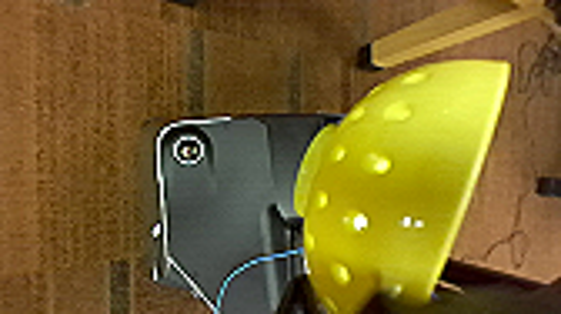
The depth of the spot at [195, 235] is 55.7 centimeters.
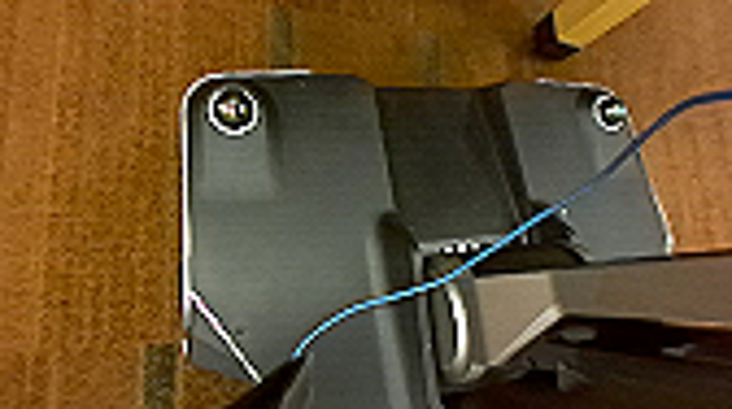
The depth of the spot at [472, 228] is 50.3 centimeters.
